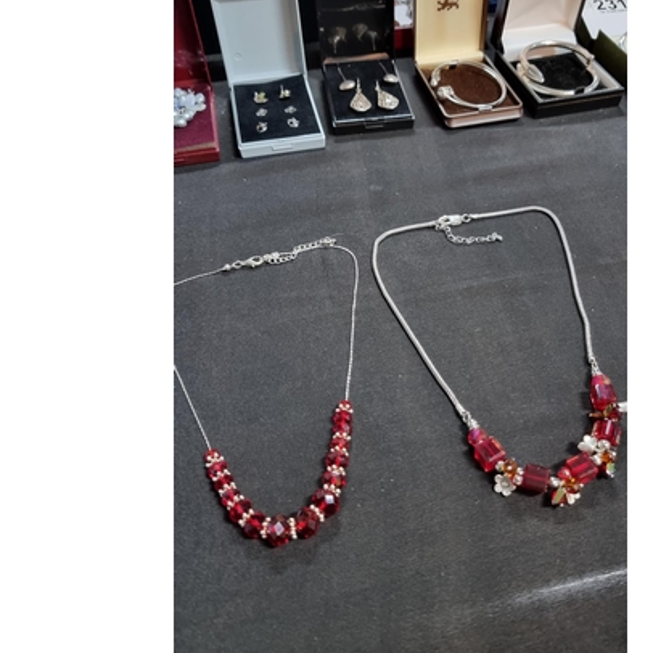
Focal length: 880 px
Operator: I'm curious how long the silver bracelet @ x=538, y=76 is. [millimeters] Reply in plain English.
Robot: I make the silver bracelet @ x=538, y=76 about 59 millimeters.
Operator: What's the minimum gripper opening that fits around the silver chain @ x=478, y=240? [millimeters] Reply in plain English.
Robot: I'd say 137 millimeters.
